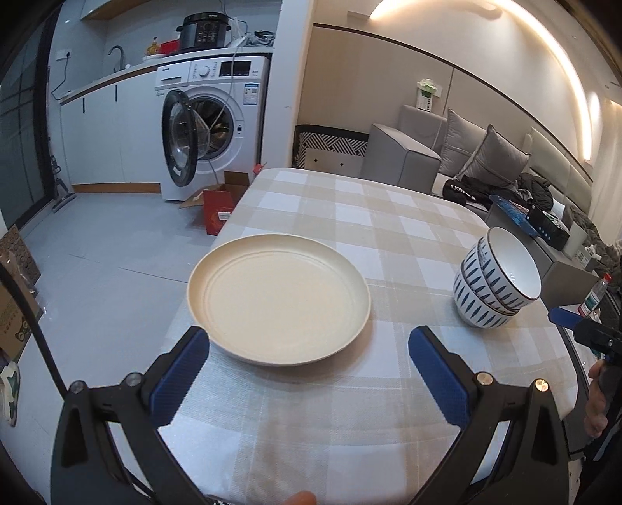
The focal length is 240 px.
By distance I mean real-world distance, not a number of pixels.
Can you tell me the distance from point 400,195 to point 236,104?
87.7 centimetres

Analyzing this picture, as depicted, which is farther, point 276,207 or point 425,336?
point 276,207

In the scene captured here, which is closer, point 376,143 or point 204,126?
point 204,126

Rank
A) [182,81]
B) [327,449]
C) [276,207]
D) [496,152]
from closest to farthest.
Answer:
[327,449]
[276,207]
[182,81]
[496,152]

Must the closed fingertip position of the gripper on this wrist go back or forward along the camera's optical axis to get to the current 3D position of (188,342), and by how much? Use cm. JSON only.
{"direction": "back", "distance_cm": 4.3}

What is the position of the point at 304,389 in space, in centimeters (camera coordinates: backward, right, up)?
(-19.8, -0.4, -12.2)

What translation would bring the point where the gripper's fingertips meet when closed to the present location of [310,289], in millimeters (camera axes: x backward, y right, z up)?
(-161, 1, -4)

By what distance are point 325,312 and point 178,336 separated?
0.166m

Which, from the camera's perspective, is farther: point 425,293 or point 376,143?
point 376,143

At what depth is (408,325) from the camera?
0.273 metres

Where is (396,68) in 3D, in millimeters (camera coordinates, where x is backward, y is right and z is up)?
(-1162, 600, 1304)

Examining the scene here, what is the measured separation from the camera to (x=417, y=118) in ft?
4.255

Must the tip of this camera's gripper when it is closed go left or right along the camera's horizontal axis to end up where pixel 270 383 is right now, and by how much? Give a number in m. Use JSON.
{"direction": "left", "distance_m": 0.036}

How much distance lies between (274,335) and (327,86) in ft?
5.413

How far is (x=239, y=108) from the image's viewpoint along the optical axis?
94.2 cm

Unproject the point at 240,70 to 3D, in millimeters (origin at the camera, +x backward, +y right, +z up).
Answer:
(-817, -316, 869)

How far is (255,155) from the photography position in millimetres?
1119

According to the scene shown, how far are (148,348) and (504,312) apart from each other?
0.882 metres

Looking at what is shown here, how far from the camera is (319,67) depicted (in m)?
1.220

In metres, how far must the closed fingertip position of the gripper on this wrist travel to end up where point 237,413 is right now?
0.124

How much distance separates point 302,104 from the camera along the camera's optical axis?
140.8 centimetres

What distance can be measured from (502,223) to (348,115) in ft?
3.999

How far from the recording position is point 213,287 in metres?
0.261

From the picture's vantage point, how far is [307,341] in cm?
23.3

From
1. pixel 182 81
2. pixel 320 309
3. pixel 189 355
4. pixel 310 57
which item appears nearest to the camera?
pixel 189 355

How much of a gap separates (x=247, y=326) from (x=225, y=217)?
864mm

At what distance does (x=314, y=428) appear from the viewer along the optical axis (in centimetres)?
16.8
